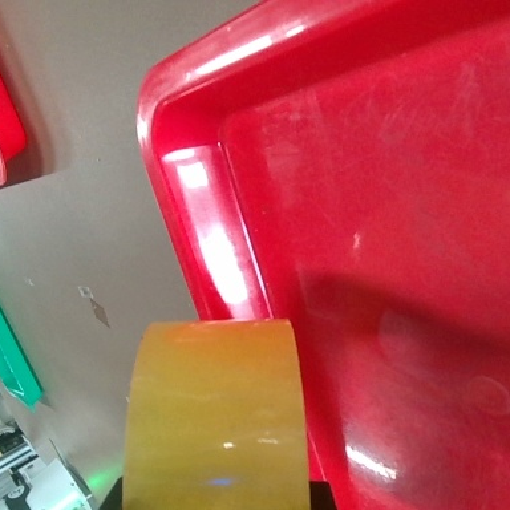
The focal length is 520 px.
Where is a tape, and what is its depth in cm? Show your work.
Location: (218, 508)
Endpoints: (124, 479), (307, 479)
Size in pixels = 307 − 124 = 183 px
Real size ≈ 4.9 cm
Distance = focal length × real size ÷ size in pixels = 520 × 4.9 ÷ 183 = 13.9 cm
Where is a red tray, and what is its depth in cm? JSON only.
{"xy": [436, 182], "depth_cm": 15.9}
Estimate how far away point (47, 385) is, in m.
0.928
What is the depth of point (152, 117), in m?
0.207
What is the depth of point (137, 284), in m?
0.386
